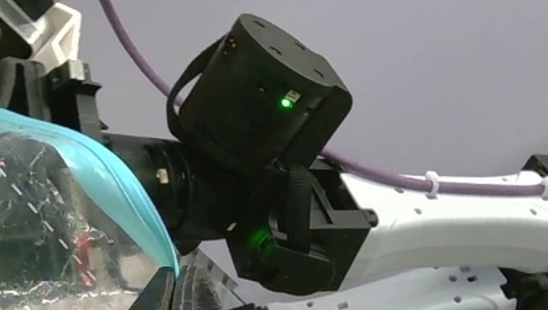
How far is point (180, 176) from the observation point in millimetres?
280

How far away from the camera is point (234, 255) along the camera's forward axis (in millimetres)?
325

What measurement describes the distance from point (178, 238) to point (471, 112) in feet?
1.64

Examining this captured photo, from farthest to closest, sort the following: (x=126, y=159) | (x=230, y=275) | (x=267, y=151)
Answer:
(x=230, y=275), (x=267, y=151), (x=126, y=159)

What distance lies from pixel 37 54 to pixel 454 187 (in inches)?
10.80

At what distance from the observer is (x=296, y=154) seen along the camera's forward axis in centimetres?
30.5

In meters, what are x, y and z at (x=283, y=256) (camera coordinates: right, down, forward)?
(0.004, 0.055, 0.307)

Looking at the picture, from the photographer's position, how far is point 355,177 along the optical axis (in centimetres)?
37.0

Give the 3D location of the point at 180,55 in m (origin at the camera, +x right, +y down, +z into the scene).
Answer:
(-0.115, -0.119, 0.694)

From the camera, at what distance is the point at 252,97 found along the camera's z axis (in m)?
0.27

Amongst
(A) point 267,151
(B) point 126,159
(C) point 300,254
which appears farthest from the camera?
(C) point 300,254

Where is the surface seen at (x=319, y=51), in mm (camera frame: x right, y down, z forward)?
(50, -117, 683)

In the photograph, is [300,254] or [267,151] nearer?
[267,151]

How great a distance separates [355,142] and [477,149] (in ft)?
0.47

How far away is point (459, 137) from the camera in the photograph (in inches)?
27.89

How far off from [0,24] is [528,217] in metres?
0.35

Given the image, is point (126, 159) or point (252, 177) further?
point (252, 177)

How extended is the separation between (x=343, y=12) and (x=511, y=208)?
0.34 meters

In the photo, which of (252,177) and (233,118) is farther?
(252,177)

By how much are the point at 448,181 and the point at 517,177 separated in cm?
7.8

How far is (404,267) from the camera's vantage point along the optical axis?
38.5 cm

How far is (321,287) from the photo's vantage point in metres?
0.33

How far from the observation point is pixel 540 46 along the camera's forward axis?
67.2 cm
